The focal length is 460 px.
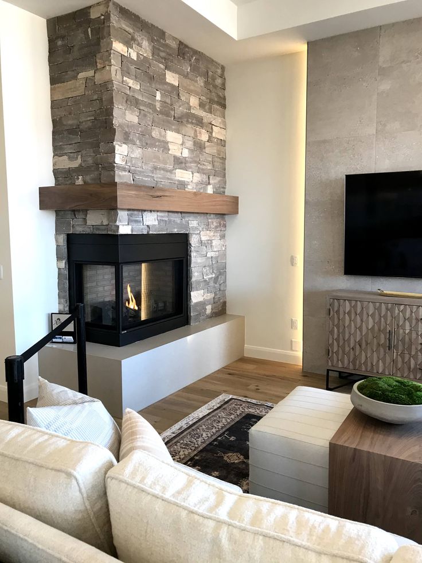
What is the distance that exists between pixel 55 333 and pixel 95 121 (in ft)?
5.61

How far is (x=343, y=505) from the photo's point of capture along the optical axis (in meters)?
1.74

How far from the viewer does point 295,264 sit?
4266mm

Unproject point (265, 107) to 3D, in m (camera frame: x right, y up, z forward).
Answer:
(0.51, 1.64, 4.30)

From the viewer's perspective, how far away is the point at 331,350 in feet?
11.9

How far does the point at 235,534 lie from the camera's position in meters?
0.78

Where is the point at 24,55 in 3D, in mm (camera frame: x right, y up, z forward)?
(-1346, 1630, 3303)

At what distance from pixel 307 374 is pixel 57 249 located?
2.40 m

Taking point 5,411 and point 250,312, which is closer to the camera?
point 5,411

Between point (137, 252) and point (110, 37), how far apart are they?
1517 mm

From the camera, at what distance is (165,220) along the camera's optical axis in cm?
377

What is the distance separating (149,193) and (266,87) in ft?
5.80

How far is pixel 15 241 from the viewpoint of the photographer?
330cm

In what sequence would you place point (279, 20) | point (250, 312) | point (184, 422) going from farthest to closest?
1. point (250, 312)
2. point (279, 20)
3. point (184, 422)

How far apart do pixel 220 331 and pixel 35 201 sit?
6.40 feet

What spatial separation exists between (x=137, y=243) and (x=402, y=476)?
2.47m

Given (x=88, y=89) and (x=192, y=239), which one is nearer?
(x=88, y=89)

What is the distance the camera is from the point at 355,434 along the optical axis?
180cm

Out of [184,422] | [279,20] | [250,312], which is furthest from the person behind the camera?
[250,312]

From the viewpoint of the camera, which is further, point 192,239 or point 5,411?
point 192,239

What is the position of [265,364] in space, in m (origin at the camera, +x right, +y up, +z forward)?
(0.52, -0.80, 4.38)

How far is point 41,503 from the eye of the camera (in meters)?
0.93

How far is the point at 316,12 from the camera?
345cm
